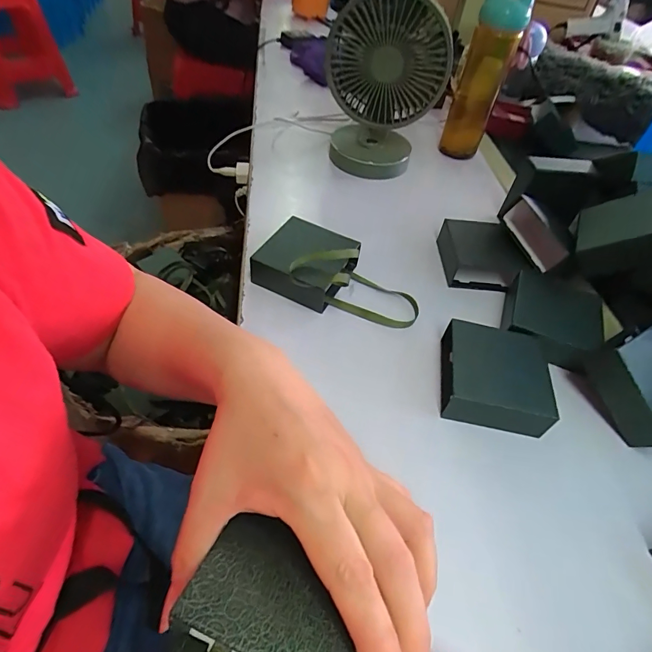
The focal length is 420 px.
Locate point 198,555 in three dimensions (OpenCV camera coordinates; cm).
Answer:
(-5.9, 10.7, 19.4)

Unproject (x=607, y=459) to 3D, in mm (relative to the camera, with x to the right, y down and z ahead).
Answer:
(248, 117, 367)

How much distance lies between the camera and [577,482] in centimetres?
35.4

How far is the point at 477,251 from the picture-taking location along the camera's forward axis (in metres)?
0.508

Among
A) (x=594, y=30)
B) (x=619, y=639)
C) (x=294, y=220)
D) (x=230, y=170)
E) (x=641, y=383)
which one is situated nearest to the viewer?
(x=619, y=639)

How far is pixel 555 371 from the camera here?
1.404ft

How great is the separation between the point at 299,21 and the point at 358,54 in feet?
1.938

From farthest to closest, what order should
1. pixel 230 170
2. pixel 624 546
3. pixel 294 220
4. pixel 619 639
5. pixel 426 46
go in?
1. pixel 230 170
2. pixel 426 46
3. pixel 294 220
4. pixel 624 546
5. pixel 619 639

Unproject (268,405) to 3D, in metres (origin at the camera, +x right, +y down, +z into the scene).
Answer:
(-0.030, 0.042, 0.220)

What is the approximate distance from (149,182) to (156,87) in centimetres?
63.0

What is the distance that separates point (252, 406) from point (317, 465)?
4.8 cm

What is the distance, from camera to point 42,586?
231 millimetres

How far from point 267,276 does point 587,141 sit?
0.770 metres

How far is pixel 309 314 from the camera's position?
44.9 centimetres

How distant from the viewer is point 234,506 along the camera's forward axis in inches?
7.87

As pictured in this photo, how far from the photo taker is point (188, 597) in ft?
0.574

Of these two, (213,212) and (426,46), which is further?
(213,212)

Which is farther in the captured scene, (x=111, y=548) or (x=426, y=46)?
(x=426, y=46)

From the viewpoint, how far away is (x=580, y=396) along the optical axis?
16.11 inches

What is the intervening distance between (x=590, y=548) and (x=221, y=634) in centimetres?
30.0

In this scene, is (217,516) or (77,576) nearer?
(217,516)

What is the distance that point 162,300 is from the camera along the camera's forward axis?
1.079ft

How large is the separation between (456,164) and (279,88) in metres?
0.376
